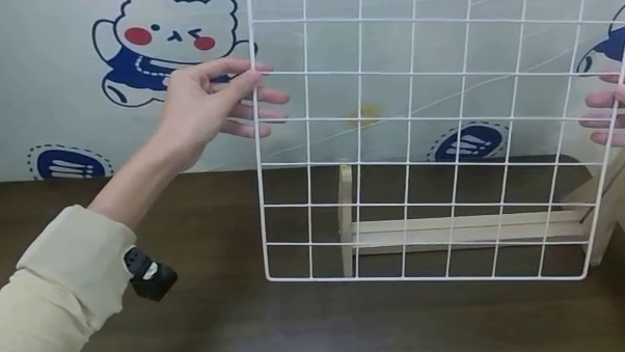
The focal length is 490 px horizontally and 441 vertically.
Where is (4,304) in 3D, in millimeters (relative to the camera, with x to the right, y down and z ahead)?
(-192, 89, 324)

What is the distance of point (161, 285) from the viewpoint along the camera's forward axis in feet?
1.377

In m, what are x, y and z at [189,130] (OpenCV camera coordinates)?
(-0.102, -0.042, 0.413)

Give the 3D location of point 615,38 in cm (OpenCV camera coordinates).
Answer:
(40.6, -20.4, 62.0)

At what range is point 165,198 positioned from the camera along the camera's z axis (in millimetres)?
805

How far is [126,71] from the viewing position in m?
0.624

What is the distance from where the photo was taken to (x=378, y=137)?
0.810m

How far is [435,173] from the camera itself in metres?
1.158

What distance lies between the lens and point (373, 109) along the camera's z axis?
2.396ft

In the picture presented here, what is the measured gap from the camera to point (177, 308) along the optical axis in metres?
0.672

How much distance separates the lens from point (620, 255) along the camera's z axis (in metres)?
0.683

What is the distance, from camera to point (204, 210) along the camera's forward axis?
0.786 meters
